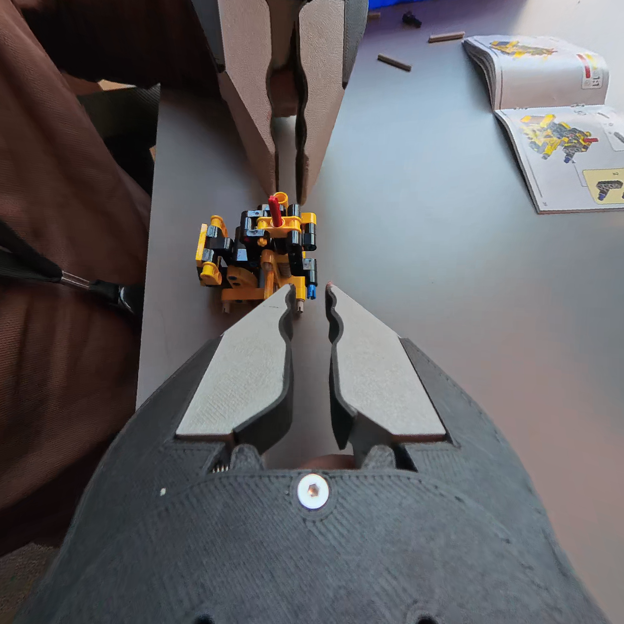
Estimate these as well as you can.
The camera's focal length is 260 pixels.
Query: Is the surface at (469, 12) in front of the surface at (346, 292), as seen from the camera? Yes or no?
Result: no
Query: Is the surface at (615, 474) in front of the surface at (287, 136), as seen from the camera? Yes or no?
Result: yes
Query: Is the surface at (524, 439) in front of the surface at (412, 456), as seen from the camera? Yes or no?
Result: no
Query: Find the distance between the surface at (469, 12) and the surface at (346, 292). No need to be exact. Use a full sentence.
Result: The direct distance between the surface at (469, 12) and the surface at (346, 292) works out to 40 cm.
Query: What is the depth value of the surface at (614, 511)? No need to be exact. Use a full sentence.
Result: The range from the camera to the surface at (614, 511) is 13 cm.
